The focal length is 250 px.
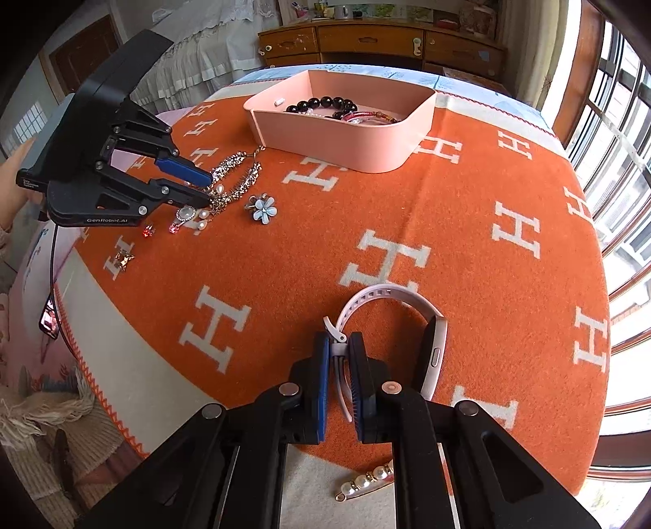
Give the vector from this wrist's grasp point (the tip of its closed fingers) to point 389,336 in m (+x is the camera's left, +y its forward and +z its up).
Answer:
(-0.028, 0.005, 0.005)

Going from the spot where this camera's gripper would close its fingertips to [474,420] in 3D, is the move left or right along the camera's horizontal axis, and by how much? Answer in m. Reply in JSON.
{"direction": "right", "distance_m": 0.042}

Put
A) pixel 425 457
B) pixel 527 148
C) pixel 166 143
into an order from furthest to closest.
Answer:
1. pixel 527 148
2. pixel 166 143
3. pixel 425 457

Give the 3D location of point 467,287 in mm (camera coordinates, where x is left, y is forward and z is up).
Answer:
(-82, 142, -5)

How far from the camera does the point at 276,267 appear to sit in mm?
162

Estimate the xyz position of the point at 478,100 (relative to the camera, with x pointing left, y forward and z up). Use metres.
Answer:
(-0.227, 0.273, 0.286)

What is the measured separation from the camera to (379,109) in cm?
25.0

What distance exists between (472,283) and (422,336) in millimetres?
53

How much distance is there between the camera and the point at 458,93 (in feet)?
0.93

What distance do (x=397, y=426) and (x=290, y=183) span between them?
0.19 meters

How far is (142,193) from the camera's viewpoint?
13.3cm

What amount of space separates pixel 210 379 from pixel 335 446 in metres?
0.09

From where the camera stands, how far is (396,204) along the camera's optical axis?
0.580 feet

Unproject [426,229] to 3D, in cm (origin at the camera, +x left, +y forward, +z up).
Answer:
(-6.3, 16.4, 3.5)

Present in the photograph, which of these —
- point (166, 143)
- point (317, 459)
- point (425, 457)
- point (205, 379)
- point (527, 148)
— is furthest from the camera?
point (527, 148)

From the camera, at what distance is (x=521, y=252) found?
148 millimetres

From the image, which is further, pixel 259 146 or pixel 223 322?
pixel 259 146

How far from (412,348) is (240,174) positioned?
0.702 ft

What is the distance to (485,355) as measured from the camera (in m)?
0.12

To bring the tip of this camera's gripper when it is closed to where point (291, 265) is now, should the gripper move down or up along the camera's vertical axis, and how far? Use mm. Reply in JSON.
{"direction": "up", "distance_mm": 46}

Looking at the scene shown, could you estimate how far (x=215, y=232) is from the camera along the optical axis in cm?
18.5

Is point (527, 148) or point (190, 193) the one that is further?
point (527, 148)

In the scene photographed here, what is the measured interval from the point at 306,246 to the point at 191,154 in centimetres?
24.3

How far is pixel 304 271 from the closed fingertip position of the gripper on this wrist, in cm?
5.5

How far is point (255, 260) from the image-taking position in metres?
0.17

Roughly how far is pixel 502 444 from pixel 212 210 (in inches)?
9.64
